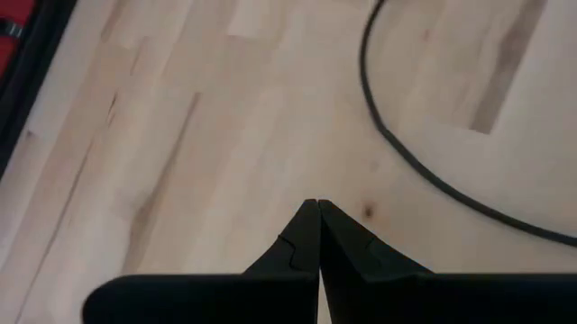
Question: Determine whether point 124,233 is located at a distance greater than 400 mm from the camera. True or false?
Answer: false

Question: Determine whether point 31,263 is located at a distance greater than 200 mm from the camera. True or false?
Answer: true

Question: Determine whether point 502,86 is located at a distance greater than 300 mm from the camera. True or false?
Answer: false

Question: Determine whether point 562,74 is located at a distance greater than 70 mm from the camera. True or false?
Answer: true

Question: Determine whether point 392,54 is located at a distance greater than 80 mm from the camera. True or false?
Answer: true

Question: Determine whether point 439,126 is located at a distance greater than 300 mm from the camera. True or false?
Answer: false

